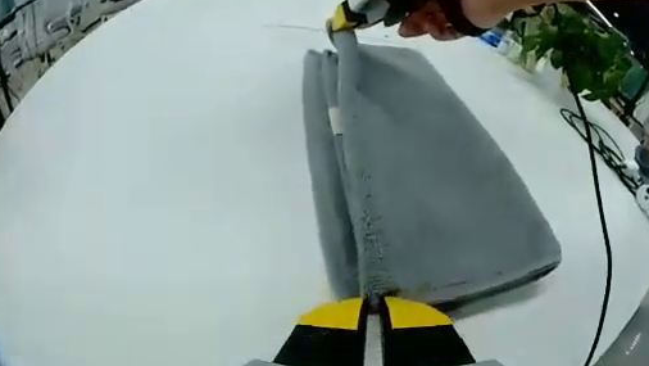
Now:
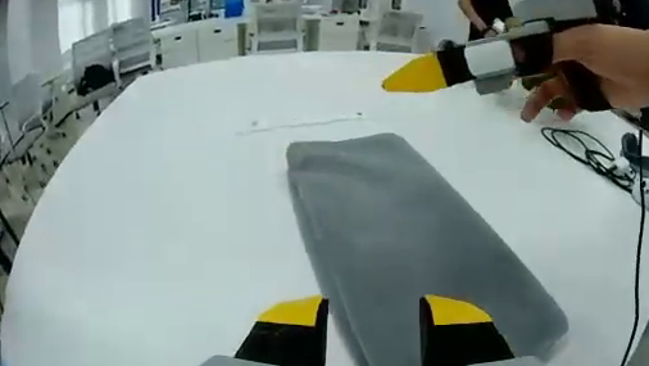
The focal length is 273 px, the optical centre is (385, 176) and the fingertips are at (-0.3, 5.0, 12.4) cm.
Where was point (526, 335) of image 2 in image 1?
[516, 252]
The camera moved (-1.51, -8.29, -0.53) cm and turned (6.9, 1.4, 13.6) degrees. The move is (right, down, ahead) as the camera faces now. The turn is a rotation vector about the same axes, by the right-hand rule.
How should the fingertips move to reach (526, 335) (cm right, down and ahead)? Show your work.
Match in image 1: (516, 252)
Lens distortion: too large to triangulate
Depth ≈ 18.2 cm
Right of the camera ≈ 12.2 cm
Down from the camera ≈ 13.6 cm
From the fingertips = (right, down, depth) - fingertips = (12.2, 13.6, 18.2) - (-0.3, 5.0, 12.4) = (12.5, 8.6, 5.8) cm
If I closed now, would that point be between the fingertips? no
